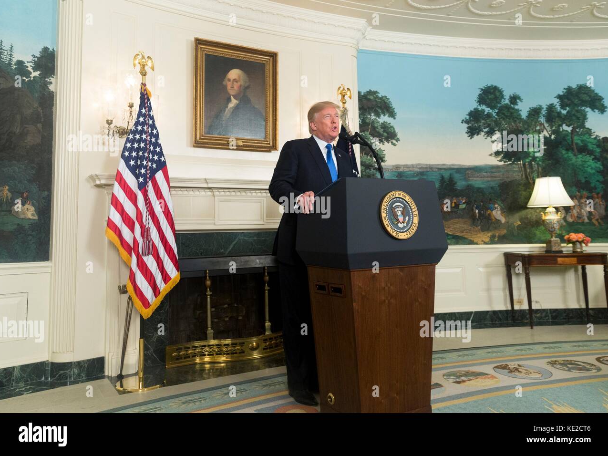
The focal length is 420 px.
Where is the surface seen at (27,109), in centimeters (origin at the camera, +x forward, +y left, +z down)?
(360, 239, -102)

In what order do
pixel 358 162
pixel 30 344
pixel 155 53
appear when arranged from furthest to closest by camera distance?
pixel 358 162, pixel 155 53, pixel 30 344

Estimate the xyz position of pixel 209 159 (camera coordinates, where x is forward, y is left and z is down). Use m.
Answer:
(4.38, 1.00, -0.72)

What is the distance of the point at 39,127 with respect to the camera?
3.65 metres

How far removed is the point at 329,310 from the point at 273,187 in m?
0.95

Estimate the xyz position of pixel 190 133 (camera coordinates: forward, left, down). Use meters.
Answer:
(4.34, 1.18, -0.98)

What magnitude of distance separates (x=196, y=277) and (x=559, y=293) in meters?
4.94

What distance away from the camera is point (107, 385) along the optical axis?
3395 mm

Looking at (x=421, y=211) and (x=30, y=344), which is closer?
(x=421, y=211)

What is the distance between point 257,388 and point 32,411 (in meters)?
1.54

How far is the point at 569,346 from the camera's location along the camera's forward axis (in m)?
4.36

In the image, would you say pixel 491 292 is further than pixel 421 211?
Yes

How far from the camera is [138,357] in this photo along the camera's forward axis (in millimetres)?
3751

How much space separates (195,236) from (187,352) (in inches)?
44.0

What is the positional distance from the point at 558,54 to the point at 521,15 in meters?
1.13

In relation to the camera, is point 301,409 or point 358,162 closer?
point 301,409

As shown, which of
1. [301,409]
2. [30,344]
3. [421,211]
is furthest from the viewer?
[30,344]

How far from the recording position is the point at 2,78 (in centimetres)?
352

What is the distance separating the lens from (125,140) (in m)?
3.65

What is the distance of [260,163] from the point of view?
182 inches

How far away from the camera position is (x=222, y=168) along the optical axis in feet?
14.5

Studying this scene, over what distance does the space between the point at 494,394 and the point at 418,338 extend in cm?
119

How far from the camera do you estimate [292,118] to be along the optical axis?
4.91 metres
